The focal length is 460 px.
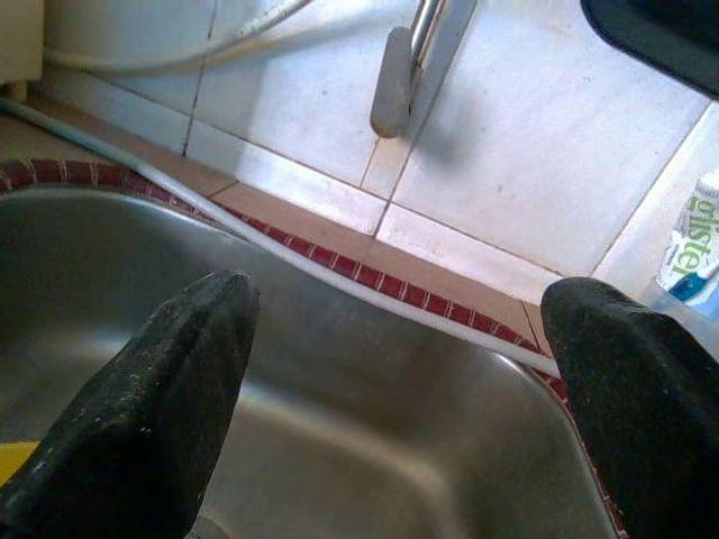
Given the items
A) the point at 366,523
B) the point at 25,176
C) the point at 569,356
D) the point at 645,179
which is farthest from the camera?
the point at 645,179

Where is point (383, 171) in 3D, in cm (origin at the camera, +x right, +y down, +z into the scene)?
(2.0, -8.1, 39.6)

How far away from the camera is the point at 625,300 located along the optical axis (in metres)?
0.08

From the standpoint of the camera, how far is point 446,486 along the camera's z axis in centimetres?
35.6

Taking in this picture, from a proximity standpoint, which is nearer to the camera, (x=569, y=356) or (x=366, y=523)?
(x=569, y=356)

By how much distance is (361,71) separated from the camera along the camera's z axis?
36.6cm

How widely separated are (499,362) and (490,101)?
207 millimetres

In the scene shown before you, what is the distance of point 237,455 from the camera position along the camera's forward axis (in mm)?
340

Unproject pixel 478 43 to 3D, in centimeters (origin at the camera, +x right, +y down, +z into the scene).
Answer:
(9.1, -17.1, 34.8)

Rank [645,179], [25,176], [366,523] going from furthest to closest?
[645,179] → [366,523] → [25,176]

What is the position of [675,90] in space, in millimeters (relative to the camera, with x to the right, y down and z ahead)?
(241, -133, 344)

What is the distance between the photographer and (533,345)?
0.35 metres

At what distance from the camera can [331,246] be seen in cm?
36.9

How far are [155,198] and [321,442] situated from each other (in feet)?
0.77

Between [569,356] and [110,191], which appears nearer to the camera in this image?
[569,356]

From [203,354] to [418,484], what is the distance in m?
0.34

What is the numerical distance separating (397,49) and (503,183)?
15.8 centimetres

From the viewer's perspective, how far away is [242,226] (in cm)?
33.5

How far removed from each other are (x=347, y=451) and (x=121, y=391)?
345 millimetres

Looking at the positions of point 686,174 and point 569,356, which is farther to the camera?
point 686,174

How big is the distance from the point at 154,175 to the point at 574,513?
356 mm

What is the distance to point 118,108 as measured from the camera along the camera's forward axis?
40.0cm

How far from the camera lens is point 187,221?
13.11 inches
